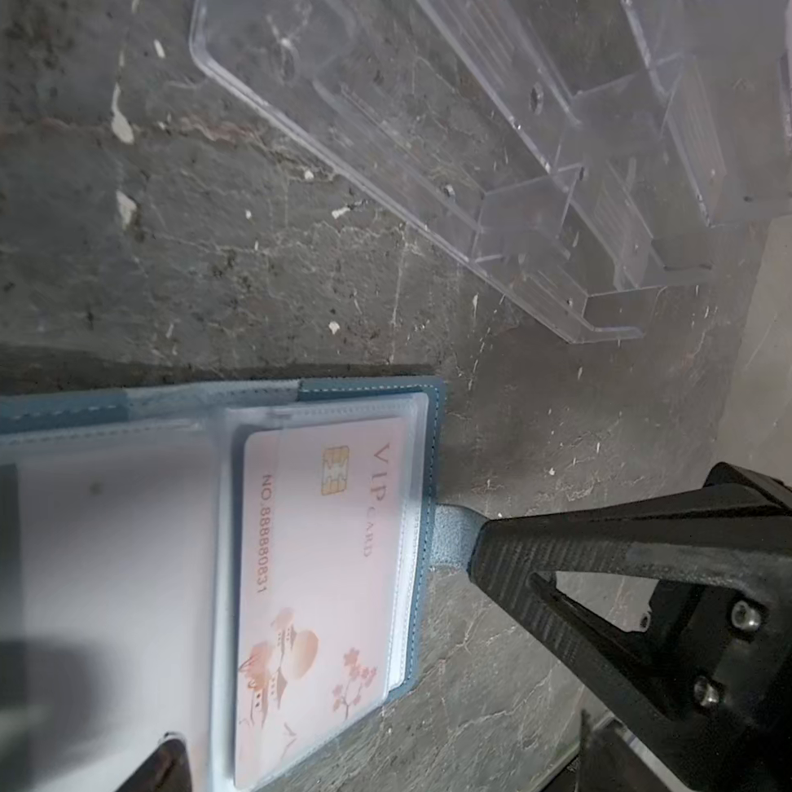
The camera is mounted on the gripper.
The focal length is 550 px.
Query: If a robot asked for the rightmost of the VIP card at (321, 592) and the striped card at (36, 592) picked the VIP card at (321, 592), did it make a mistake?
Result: no
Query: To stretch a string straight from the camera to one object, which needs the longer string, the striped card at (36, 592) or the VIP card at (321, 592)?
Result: the VIP card
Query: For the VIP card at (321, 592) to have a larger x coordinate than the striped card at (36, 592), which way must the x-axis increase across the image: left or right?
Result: right
